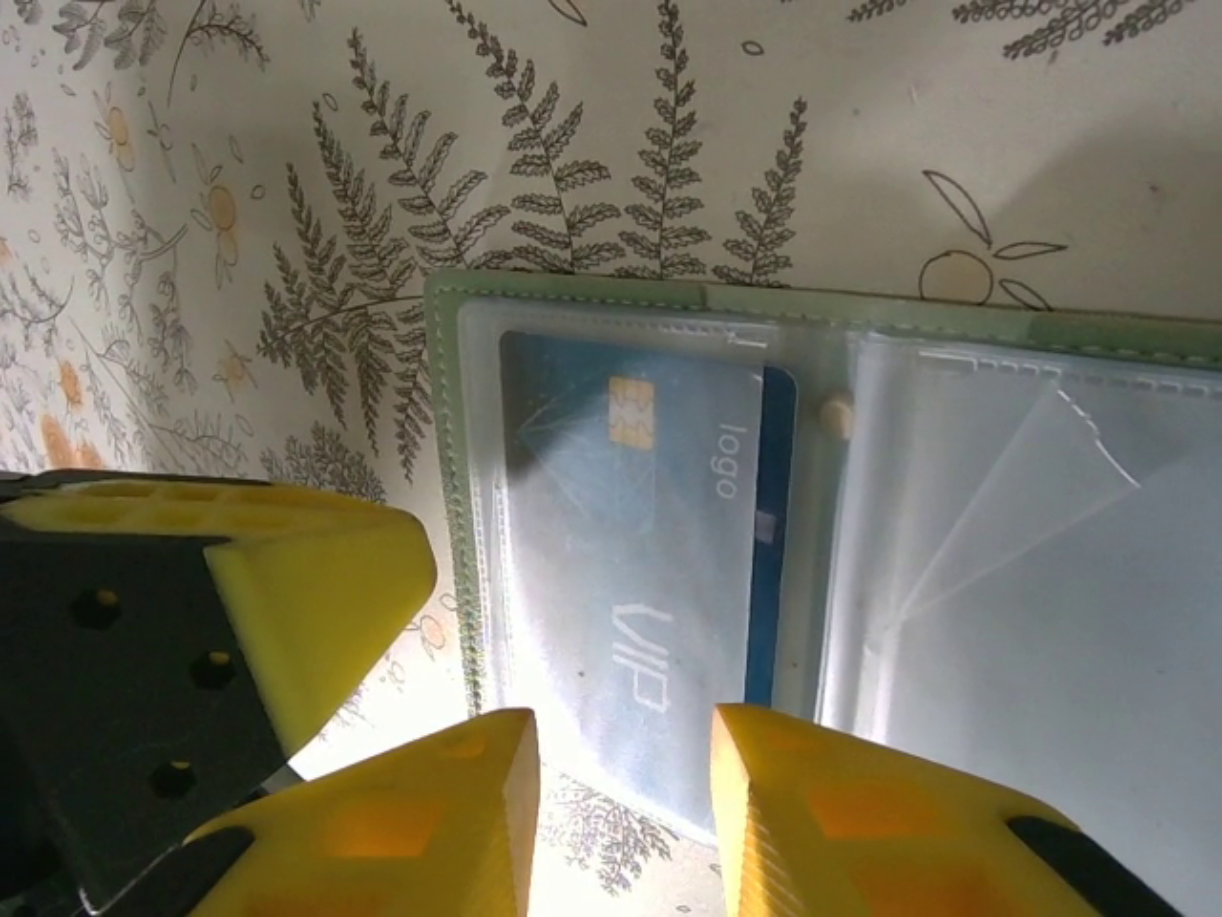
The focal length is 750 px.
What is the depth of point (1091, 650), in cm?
8.5
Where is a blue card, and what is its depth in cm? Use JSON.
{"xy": [631, 554], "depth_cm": 12.5}
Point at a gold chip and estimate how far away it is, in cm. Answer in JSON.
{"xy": [629, 409], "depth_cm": 11.7}
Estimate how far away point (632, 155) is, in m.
0.114
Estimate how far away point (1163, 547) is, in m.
0.078
